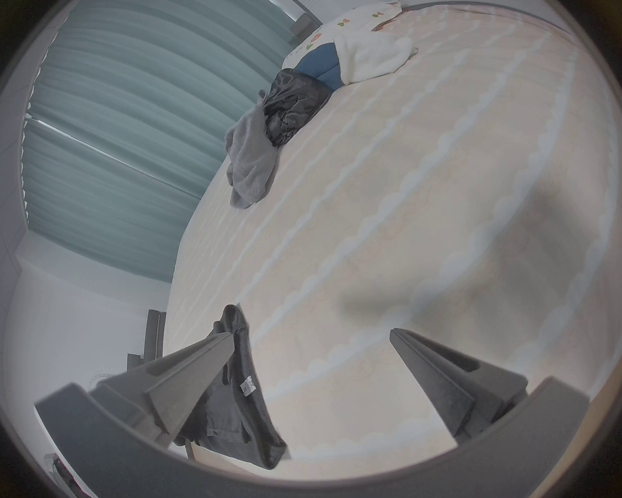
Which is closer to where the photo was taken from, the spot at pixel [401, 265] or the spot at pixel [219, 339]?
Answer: The spot at pixel [219, 339], I think.
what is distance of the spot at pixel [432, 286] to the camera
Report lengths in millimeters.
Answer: 103mm from the camera.
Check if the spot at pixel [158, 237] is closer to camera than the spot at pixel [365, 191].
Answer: No
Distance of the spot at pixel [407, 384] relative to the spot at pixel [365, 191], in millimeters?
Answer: Roughly 169mm.
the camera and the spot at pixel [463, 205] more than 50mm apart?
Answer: Yes
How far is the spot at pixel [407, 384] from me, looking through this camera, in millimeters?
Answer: Roughly 89mm.
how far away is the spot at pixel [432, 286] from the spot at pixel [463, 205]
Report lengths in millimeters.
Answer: About 65mm.
